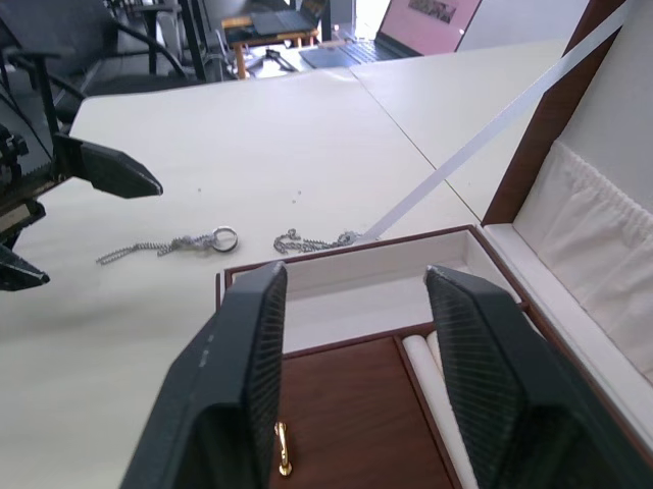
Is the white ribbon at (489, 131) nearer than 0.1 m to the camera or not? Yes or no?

no

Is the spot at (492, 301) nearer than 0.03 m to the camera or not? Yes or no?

no

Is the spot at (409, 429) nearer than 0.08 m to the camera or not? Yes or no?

no

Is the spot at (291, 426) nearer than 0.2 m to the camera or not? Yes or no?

yes

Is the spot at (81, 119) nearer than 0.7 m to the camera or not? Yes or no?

yes

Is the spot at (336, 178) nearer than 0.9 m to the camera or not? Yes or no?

yes

